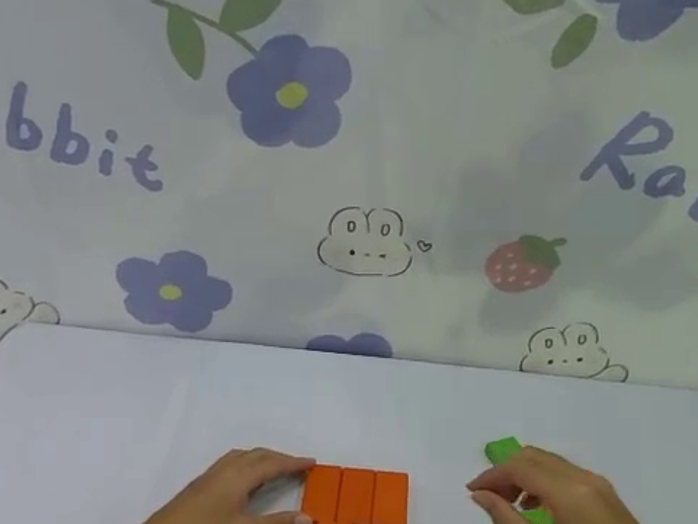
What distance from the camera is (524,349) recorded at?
0.717 metres

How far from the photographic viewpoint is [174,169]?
2.058 ft

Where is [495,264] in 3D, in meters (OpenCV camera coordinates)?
(0.145, 0.004, 0.663)

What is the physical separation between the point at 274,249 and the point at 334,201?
3.40 inches

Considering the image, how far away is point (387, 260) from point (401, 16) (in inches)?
9.95

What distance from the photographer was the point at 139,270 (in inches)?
27.70

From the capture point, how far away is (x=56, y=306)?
0.747 m

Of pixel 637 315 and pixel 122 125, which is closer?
pixel 122 125

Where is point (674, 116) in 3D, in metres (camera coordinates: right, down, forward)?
(0.269, -0.134, 0.555)

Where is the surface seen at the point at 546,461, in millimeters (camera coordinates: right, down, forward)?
(131, 148, 437)

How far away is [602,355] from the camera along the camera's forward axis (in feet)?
2.332

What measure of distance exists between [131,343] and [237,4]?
41.2 cm

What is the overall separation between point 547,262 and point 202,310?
0.365 meters

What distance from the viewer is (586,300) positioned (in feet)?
2.219

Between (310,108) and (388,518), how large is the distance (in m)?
0.387

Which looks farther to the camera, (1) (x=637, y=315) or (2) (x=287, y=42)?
(1) (x=637, y=315)

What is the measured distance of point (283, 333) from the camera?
29.29 inches

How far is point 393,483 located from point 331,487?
5.3 cm

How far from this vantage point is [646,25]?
1.689 feet

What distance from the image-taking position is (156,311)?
28.93 inches
